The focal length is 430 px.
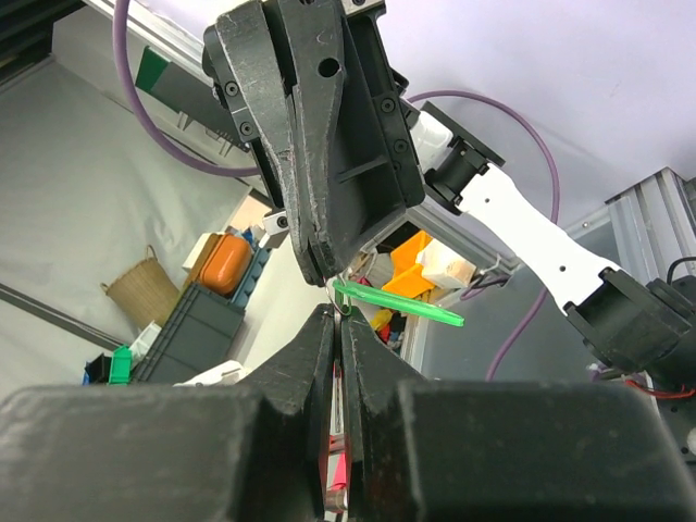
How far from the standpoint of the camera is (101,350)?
2.15 meters

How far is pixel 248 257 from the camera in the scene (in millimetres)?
2607

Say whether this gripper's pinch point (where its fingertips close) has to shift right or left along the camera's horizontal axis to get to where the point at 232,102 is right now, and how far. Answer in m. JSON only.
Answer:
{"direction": "left", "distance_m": 0.046}

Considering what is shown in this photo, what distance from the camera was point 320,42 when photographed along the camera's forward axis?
0.516ft

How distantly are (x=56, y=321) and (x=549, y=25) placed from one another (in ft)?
7.93

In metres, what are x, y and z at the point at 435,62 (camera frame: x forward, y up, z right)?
(0.556, 0.257, 0.117)

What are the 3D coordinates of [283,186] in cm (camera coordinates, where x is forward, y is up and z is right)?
(13.7, 2.3, -2.0)

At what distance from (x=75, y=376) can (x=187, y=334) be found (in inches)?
21.88

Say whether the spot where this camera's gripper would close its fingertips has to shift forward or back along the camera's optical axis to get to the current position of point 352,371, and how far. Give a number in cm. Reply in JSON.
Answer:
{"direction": "back", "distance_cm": 6.0}

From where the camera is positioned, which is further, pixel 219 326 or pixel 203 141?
pixel 203 141

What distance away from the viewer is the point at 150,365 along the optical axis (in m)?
1.93

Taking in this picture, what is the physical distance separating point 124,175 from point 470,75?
8.811 ft

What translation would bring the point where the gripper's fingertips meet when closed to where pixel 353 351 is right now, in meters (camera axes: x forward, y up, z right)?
(-0.050, -0.003, 0.005)

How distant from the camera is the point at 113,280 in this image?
235.4 centimetres

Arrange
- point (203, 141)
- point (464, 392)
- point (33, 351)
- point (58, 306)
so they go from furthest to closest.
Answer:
1. point (203, 141)
2. point (58, 306)
3. point (33, 351)
4. point (464, 392)

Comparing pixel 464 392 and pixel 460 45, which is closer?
pixel 464 392

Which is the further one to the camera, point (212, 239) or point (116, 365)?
point (212, 239)

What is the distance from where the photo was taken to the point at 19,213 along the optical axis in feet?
7.51

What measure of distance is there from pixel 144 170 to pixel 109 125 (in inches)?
15.79

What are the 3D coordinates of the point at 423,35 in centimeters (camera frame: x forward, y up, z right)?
(53.2, 28.1, 9.7)

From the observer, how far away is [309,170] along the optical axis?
13.4 centimetres

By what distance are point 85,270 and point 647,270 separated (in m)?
2.53

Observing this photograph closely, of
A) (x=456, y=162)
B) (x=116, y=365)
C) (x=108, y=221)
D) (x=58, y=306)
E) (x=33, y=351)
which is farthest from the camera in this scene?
(x=108, y=221)

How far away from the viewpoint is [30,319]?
6.832ft

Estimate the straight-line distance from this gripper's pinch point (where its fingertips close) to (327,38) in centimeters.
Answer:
10.1

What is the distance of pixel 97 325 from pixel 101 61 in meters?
1.79

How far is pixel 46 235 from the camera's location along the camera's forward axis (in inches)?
90.65
